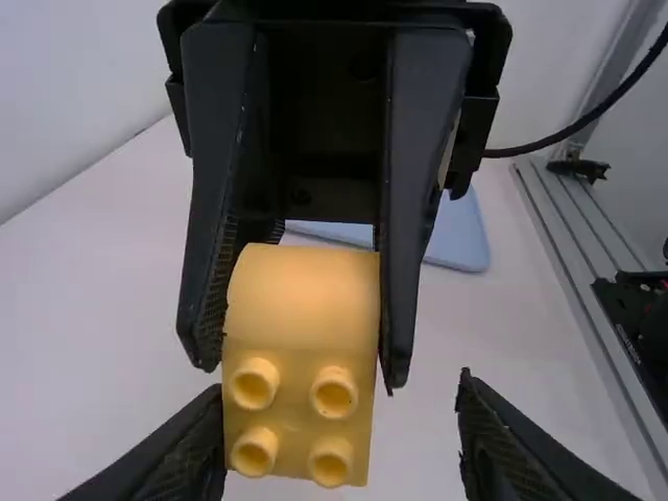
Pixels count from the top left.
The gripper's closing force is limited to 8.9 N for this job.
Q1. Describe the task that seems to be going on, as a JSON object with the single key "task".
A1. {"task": "holding a toy building block in a gripper above a table, to pick it up or place it"}

Q2. Let me know the depth of the round-edged yellow block near x=303, y=303. Tell me briefly.
A2. The round-edged yellow block near x=303, y=303 sits about 78 millimeters away.

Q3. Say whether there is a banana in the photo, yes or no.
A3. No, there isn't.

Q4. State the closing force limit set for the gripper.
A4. The gripper's closing force limit is 8.9 N.

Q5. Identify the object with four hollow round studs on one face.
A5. It is a yellow toy building block, like a large Duplo-style brick.

